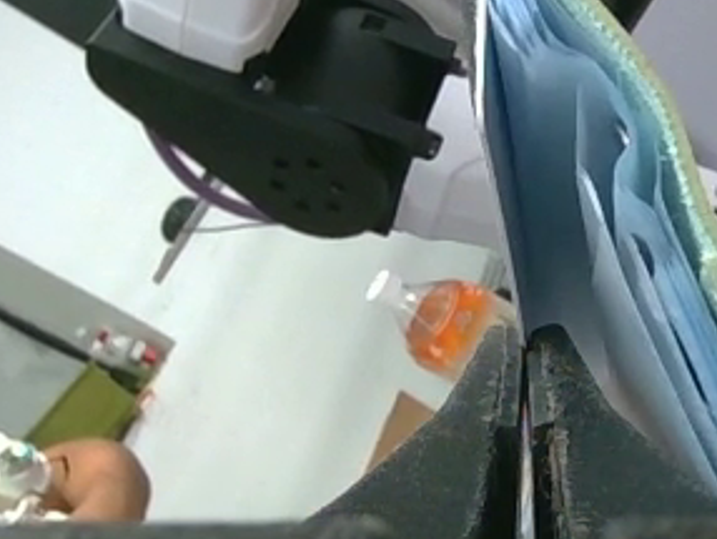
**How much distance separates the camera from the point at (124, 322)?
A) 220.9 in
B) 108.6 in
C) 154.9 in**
B

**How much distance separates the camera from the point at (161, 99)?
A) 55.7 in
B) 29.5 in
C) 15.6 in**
C

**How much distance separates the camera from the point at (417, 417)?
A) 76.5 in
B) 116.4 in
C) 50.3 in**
B

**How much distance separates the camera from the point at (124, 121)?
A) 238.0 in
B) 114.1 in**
B

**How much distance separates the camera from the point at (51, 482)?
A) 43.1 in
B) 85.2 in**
A

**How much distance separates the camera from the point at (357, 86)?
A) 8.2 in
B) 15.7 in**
B

